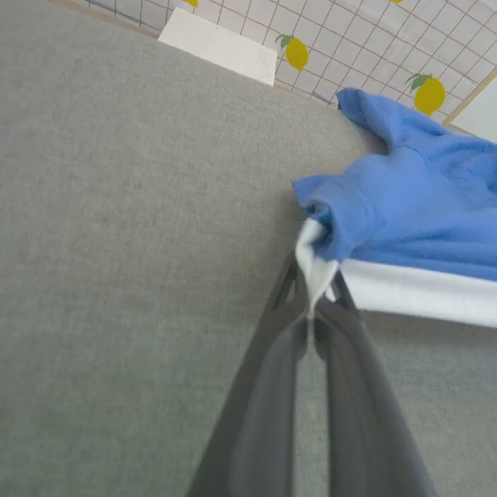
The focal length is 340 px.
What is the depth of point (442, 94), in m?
0.815
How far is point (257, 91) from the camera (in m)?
0.285
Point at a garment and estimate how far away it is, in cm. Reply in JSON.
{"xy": [479, 221], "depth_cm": 23.4}
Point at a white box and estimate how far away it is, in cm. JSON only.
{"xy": [217, 45], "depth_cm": 67.2}
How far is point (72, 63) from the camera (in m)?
0.224
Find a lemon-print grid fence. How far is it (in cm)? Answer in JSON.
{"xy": [340, 41], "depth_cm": 72.2}
